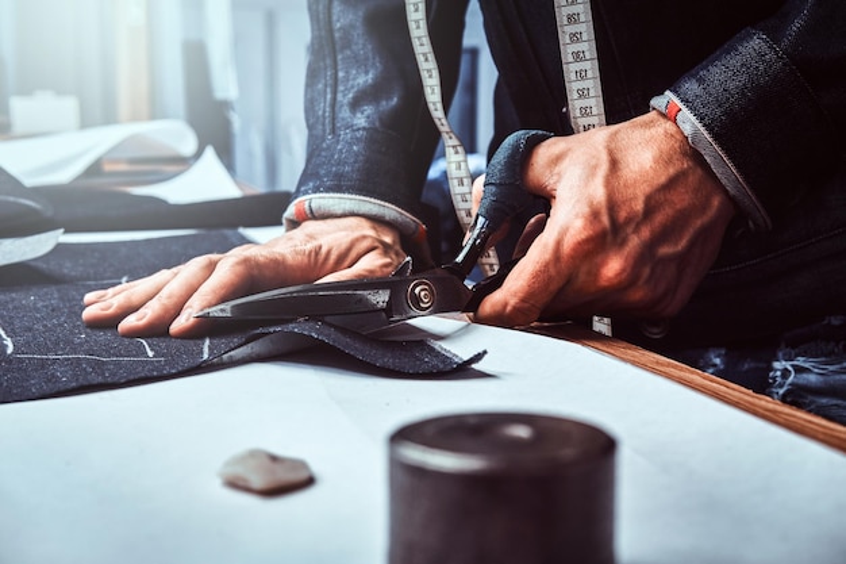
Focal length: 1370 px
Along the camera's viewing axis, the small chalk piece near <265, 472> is 0.677m out.
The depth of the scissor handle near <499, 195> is 0.979m.
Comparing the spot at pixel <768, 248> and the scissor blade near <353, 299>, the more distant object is the spot at pixel <768, 248>.
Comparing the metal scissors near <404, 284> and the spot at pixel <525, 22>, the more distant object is the spot at pixel <525, 22>.
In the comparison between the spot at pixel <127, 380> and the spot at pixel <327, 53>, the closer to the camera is the spot at pixel <127, 380>.
